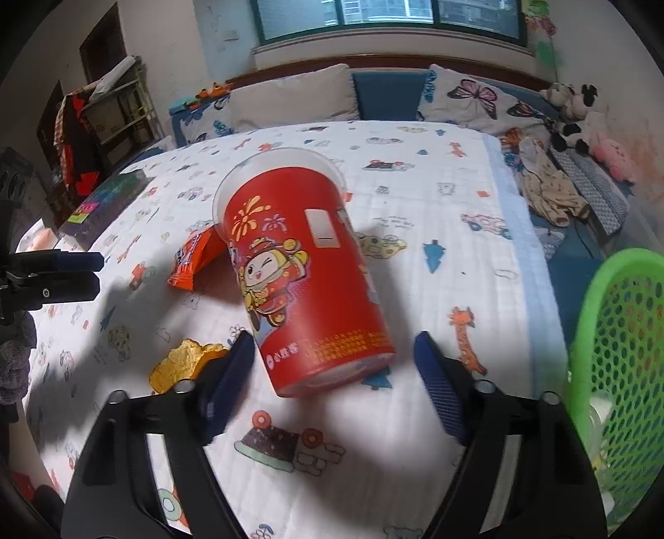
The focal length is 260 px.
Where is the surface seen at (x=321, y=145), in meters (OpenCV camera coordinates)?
(-0.019, -0.181, 0.349)

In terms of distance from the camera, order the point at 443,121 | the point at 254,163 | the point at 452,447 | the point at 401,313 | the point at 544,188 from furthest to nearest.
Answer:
the point at 443,121 > the point at 544,188 > the point at 401,313 > the point at 254,163 > the point at 452,447

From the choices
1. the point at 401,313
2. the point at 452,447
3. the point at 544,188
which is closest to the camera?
the point at 452,447

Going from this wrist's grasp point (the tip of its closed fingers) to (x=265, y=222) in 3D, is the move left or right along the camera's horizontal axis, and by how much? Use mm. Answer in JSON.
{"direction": "left", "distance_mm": 32}

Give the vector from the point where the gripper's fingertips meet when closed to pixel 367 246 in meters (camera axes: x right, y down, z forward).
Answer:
(0.025, -0.053, 0.065)

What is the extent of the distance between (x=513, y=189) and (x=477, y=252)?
0.13 m

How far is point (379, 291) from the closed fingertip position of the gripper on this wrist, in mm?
50

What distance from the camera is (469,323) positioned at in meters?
0.14

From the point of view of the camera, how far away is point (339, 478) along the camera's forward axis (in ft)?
0.30

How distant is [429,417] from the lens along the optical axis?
0.11 metres

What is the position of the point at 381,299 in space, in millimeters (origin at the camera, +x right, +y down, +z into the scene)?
(30, 20, 161)

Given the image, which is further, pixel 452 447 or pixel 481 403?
pixel 452 447

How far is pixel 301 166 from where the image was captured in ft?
0.44

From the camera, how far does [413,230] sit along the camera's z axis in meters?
0.20

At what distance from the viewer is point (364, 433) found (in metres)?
0.11

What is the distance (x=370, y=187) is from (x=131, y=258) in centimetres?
29.1

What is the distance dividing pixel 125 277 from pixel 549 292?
400 mm

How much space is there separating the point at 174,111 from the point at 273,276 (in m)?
1.81

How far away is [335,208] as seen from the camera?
0.13m

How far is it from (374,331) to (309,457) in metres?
0.08

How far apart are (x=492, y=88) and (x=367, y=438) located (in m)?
1.17

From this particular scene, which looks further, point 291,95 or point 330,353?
point 291,95

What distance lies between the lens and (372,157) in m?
0.30

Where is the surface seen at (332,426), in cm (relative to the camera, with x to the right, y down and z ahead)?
(-0.1, 8.1, 11.3)

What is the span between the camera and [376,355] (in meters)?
0.09

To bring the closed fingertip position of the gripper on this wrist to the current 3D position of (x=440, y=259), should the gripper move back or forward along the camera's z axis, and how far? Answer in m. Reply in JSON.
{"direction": "forward", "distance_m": 0.047}
